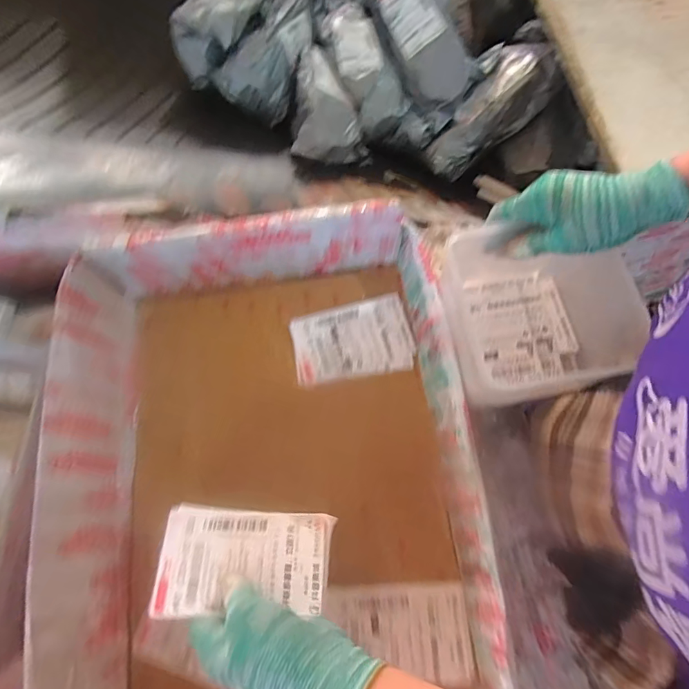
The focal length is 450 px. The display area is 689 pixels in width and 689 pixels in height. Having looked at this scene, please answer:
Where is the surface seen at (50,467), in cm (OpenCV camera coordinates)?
(-25.5, 10.6, 39.2)

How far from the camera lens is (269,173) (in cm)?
70.4

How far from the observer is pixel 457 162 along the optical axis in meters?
0.817

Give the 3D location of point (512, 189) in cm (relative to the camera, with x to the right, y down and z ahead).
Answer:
(31.8, -29.3, 83.5)

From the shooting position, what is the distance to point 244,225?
45.0 cm

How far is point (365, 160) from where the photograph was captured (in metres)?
0.787

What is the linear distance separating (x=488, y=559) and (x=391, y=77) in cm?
77.9

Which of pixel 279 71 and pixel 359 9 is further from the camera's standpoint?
pixel 359 9

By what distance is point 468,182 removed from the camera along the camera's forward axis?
88.4 centimetres

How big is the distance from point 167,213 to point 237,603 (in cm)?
43.9

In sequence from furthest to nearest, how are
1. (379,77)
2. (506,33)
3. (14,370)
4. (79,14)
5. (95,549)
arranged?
(506,33) → (79,14) → (379,77) → (14,370) → (95,549)

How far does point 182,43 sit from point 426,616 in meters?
0.885

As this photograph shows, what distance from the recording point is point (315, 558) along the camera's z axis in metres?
0.369

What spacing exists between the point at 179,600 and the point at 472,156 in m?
0.807

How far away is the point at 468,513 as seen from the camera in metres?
0.413

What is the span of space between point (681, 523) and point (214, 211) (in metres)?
0.546

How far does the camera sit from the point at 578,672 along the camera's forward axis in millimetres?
427

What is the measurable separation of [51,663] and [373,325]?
409 mm

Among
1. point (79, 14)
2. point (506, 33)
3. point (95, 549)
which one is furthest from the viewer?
point (506, 33)

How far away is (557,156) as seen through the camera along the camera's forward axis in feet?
2.566

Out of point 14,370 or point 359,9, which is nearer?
point 14,370

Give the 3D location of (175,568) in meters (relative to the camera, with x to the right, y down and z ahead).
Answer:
(-0.134, 0.178, 0.357)

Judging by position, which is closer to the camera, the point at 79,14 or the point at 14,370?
the point at 14,370
